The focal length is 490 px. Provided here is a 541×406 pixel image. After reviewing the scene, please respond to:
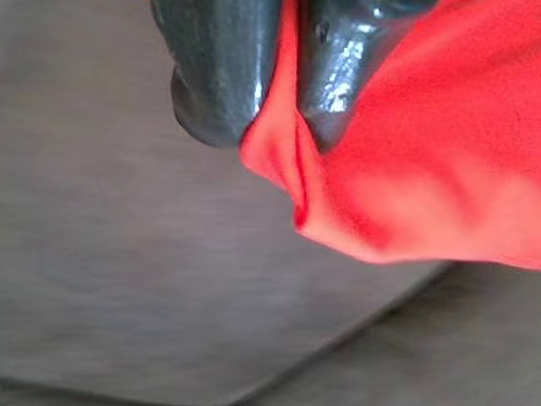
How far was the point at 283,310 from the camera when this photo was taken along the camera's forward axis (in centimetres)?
49.7

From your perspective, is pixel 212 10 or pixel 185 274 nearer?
pixel 212 10

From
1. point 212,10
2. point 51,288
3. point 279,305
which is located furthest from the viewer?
point 279,305

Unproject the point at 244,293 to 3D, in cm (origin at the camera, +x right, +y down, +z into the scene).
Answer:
(-2.5, 8.4, 45.8)

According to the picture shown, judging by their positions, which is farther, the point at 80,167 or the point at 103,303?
the point at 103,303

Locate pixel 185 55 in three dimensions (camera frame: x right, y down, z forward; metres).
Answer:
(-0.011, -0.019, 0.062)

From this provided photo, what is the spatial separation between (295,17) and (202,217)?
32.7 centimetres

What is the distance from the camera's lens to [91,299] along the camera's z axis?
41.5cm

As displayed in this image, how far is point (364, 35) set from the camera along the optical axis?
0.192ft

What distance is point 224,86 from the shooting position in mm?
62

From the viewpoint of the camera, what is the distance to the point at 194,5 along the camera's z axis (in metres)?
0.055

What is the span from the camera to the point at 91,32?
28.0 cm

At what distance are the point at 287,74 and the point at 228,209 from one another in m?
0.323

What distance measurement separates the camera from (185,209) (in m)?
0.373

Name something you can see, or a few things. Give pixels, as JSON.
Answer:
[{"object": "red cloth", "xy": [497, 115]}]

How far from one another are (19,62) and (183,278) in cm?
21.8

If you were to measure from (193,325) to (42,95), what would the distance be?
26.5 centimetres

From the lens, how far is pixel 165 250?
1.293 ft
